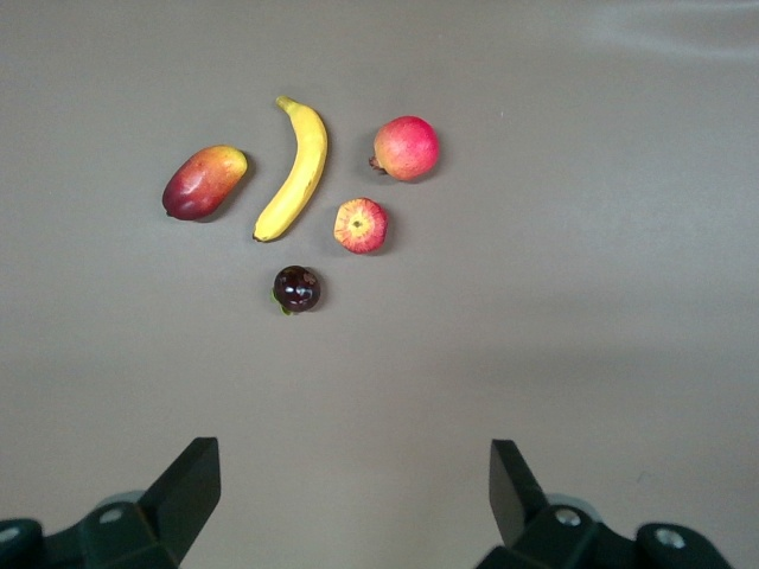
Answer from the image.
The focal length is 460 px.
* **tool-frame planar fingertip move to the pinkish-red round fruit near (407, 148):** right: 38 millimeters and up: 194 millimeters
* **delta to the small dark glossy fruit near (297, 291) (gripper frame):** left: 99 millimeters, up: 24 millimeters and forward: 418 millimeters
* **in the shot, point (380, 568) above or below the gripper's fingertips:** below
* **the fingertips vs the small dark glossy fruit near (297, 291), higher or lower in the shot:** lower
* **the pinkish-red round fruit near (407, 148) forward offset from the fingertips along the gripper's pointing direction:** 393 millimeters
